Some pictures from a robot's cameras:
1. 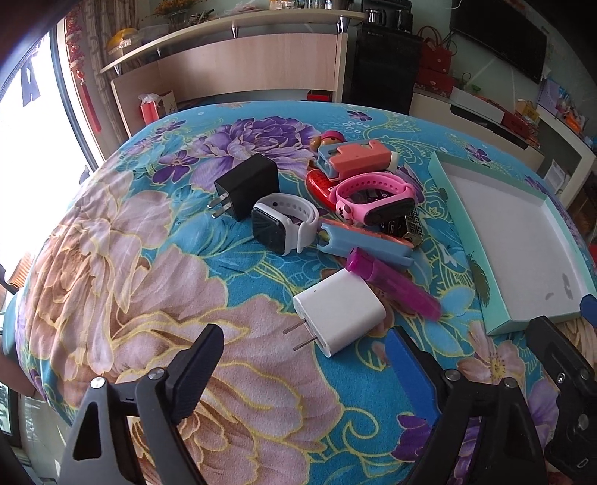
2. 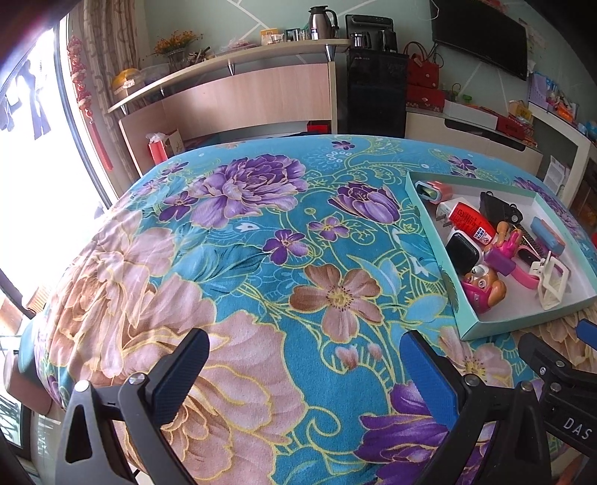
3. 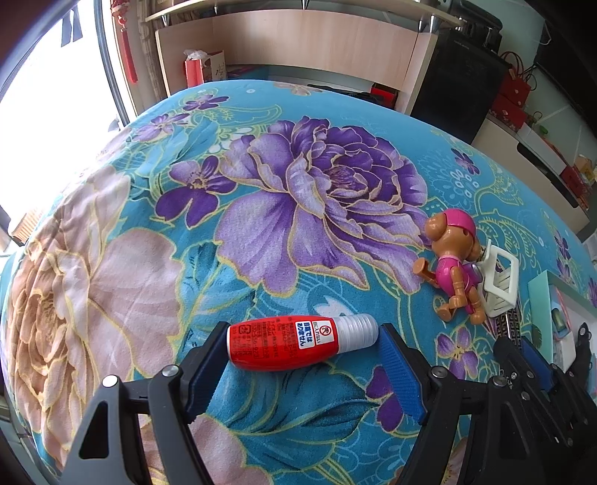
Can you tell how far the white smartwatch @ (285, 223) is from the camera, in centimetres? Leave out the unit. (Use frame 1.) 15.4
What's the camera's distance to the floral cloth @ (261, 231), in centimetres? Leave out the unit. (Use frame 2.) 25.1
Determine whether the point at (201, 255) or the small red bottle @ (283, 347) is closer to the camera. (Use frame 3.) small red bottle @ (283, 347)
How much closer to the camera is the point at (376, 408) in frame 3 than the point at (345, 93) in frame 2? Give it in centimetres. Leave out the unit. 108.5
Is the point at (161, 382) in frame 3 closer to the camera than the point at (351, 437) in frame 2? Yep.
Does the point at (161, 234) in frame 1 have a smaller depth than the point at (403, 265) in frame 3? Nope.
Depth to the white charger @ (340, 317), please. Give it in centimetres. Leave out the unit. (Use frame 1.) 12.6
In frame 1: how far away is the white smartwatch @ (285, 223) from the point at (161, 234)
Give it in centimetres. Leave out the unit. 12.7
